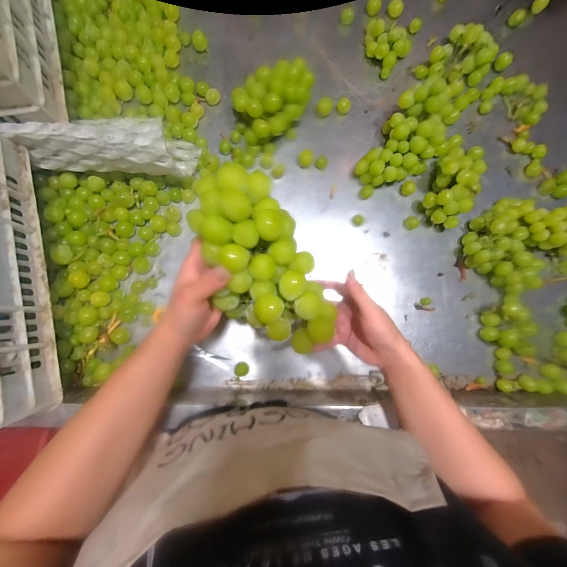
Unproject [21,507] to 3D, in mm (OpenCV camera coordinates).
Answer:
(-204, 174, 209)

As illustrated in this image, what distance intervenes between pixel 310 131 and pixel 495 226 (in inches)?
14.93

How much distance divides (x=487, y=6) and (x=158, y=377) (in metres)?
0.942

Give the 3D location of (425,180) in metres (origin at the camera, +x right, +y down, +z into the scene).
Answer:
(0.272, -0.197, 0.514)

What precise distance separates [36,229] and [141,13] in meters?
0.444

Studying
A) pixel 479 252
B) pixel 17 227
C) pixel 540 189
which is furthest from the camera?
pixel 540 189

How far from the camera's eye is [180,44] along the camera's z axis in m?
0.510

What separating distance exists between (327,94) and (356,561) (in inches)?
25.58

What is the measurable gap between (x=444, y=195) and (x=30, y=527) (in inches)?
24.49

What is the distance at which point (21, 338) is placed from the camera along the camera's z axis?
33.1cm

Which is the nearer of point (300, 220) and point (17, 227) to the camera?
point (17, 227)

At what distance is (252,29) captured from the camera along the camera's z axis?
0.548m

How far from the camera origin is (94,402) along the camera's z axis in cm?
25.3

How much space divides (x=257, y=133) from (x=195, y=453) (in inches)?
18.25

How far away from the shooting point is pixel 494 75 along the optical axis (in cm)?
55.7

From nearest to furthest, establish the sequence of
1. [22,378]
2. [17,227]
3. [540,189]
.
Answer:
1. [22,378]
2. [17,227]
3. [540,189]

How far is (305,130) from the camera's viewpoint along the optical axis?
53.8cm

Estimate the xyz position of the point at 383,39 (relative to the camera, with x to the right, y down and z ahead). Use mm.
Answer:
(193, -473, 521)

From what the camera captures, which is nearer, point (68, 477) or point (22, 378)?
point (68, 477)

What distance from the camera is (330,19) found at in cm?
56.1

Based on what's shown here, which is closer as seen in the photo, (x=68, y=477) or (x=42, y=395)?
(x=68, y=477)

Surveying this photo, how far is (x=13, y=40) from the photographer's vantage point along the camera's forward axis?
0.333 metres

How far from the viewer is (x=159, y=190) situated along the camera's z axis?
47.2cm
